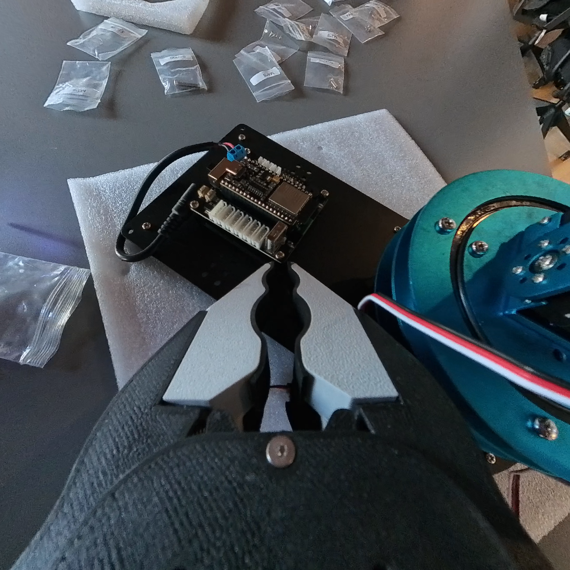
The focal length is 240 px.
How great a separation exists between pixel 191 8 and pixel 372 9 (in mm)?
220

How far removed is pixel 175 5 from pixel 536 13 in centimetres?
333.5

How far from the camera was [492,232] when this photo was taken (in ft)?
0.315

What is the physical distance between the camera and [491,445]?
8.2 cm

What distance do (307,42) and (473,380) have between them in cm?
35.6

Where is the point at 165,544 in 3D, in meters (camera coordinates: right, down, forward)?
(-0.020, 0.042, 0.039)

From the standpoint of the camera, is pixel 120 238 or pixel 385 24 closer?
pixel 120 238

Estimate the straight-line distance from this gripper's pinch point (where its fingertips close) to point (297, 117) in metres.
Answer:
0.161

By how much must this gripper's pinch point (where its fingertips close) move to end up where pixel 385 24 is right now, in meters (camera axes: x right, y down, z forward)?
(0.126, -0.309, 0.143)

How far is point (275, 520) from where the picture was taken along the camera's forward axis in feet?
0.135

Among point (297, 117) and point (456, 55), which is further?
point (456, 55)

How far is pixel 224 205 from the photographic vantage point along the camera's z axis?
14.6 cm

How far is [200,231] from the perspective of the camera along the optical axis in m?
0.161

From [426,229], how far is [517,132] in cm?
28.1

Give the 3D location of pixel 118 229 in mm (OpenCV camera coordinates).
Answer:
(-114, -38, 163)

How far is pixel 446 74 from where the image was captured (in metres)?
0.273

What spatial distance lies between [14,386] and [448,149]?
1.212ft

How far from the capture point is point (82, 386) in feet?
0.431

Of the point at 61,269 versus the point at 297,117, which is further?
the point at 297,117

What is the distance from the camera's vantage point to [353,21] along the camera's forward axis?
0.287m

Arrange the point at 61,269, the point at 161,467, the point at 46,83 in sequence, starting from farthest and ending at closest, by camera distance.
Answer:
the point at 46,83
the point at 61,269
the point at 161,467

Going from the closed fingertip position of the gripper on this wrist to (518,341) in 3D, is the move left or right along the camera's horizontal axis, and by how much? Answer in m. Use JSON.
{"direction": "right", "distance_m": 0.081}

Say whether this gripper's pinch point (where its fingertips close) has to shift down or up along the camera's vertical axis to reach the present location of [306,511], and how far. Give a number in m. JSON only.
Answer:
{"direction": "down", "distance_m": 0.053}

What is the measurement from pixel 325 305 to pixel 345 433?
0.168 feet

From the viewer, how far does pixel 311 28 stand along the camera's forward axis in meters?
0.275

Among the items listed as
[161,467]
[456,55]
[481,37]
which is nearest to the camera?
[161,467]

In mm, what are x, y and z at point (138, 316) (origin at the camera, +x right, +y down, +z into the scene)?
(-89, 19, 145)
